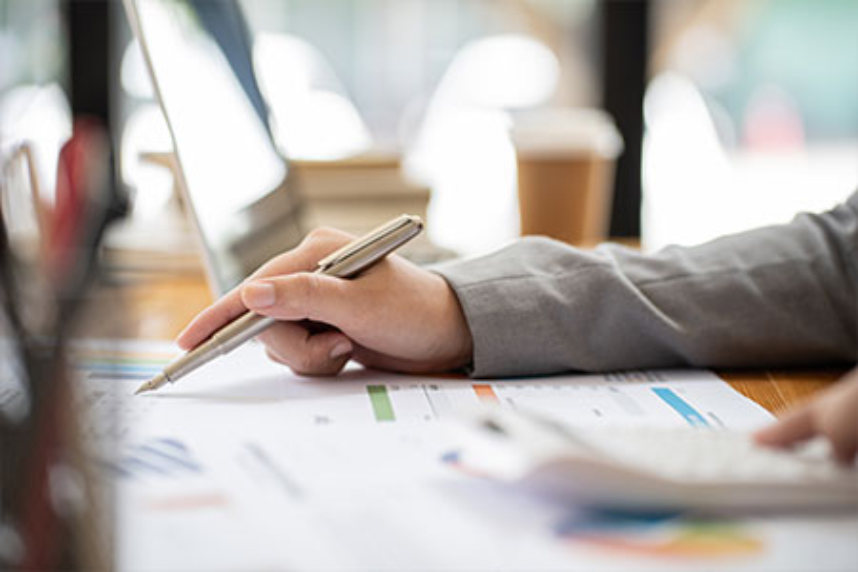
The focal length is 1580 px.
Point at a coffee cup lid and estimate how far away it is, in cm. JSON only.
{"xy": [565, 132], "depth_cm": 121.2}
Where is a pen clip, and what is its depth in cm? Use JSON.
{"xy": [372, 241], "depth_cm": 67.4}
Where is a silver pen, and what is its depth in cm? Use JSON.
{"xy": [258, 323], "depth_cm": 67.3}
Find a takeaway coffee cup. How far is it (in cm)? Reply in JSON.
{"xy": [565, 172], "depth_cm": 123.8}
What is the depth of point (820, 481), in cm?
51.3
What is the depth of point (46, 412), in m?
0.463
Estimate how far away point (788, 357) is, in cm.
73.4
